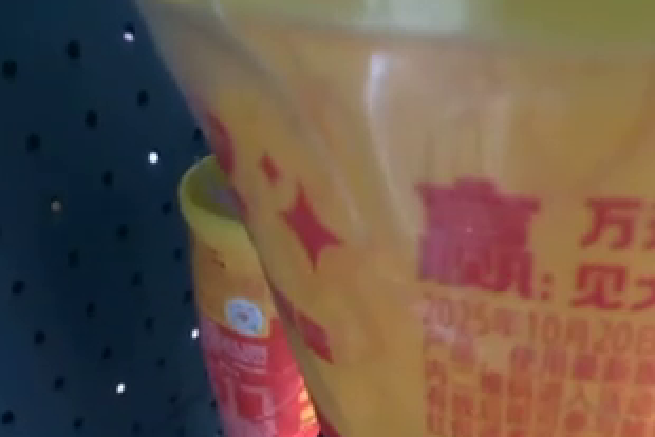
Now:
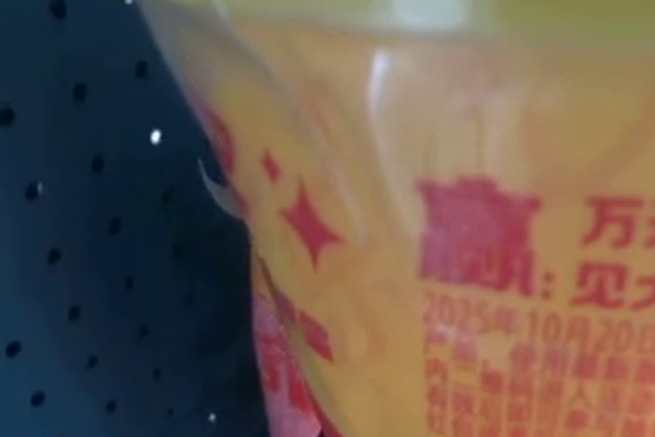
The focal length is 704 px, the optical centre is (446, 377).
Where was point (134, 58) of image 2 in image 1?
[83, 107]
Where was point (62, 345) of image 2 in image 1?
[28, 368]
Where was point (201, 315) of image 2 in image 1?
[163, 337]
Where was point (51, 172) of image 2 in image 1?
[11, 212]
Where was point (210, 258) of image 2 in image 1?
[168, 284]
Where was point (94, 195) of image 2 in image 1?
[52, 231]
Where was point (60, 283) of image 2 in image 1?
[24, 312]
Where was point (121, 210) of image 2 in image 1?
[79, 243]
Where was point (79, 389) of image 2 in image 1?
[46, 408]
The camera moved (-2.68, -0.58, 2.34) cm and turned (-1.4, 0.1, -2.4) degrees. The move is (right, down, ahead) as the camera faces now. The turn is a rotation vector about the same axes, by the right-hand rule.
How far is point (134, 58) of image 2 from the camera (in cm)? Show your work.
Match in image 1: (83, 107)
Lens distortion: small
Corrected for the turn = (83, 107) rotated by (1.4, -0.1, 2.4) degrees = (90, 72)
Parallax in x = 90 - 134 = -44 px
Pixels from centre = 90 - 446 = -356 px
Depth = (focal length * move right - pixels from centre * move ahead) / parallax = (704 * (-2.68) - (-356) * 2.34) / (-44) = (-1886.72 - (-833.04)) / (-44) = -1053.68 / (-44) = 23.9 cm
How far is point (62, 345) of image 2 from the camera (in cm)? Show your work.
Match in image 1: (28, 368)
Lens distortion: small
Corrected for the turn = (28, 368) rotated by (1.4, -0.1, 2.4) degrees = (27, 333)
Parallax in x = 27 - 62 = -35 px
Pixels from centre = 27 - 446 = -419 px
Depth = (focal length * move right - pixels from centre * move ahead) / parallax = (704 * (-2.68) - (-419) * 2.34) / (-35) = (-1886.72 - (-980.46)) / (-35) = -906.26 / (-35) = 25.9 cm
